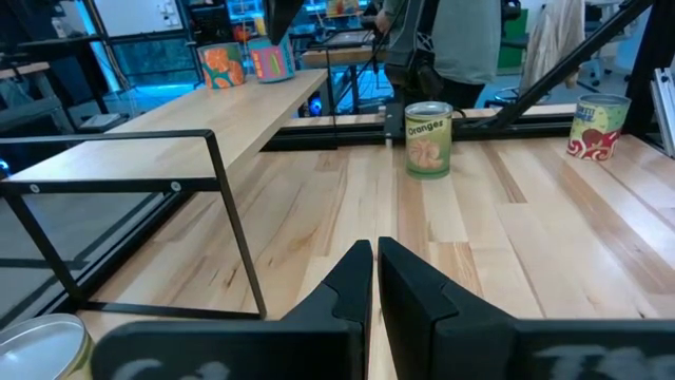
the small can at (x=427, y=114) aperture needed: 6.3 centimeters.
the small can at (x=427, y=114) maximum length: 11.0 centimeters.
